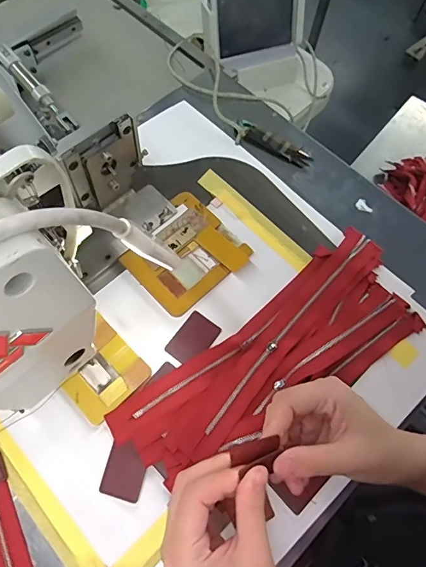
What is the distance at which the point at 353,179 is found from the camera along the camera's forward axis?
517mm

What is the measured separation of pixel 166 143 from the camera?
0.516 m

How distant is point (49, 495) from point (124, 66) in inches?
20.87

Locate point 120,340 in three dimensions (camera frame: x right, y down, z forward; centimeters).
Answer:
(-9.2, 5.6, 42.4)

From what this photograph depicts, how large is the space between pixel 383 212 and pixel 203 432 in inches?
12.45

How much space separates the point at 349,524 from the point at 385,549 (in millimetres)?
65

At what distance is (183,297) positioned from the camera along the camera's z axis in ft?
1.457

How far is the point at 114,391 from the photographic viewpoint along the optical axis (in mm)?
402

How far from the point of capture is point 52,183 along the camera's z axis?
41.2 centimetres

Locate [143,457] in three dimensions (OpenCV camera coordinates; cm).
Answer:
(-6.2, 15.2, 38.1)

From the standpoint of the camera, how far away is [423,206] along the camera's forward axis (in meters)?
0.712

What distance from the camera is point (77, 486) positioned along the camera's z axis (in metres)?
0.374

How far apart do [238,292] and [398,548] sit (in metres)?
0.265

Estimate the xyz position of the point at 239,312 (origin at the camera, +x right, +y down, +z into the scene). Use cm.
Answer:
(2.6, 2.9, 44.6)

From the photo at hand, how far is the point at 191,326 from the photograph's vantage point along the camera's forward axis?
436mm

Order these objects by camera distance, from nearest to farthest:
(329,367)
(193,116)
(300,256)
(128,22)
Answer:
(329,367), (300,256), (193,116), (128,22)

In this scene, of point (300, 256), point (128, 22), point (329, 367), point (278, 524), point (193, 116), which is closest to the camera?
point (278, 524)

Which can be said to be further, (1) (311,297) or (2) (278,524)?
(1) (311,297)

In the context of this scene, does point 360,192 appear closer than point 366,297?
No

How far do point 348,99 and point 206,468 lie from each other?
1746 mm

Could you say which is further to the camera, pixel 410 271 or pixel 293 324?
pixel 410 271

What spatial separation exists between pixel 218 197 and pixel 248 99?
15.9 centimetres

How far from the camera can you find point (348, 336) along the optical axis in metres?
0.438
